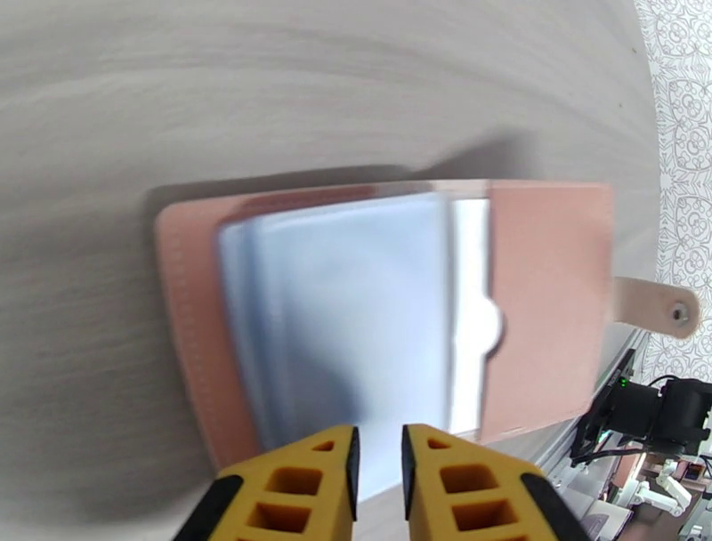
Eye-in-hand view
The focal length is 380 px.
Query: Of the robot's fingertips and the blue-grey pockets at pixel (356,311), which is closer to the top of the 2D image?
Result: The blue-grey pockets at pixel (356,311)
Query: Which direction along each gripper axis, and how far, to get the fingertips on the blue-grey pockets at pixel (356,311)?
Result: Left: 5 mm; up: 32 mm; forward: 17 mm
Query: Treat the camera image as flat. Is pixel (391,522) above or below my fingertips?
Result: Below
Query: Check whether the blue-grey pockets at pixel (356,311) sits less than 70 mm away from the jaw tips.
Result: Yes
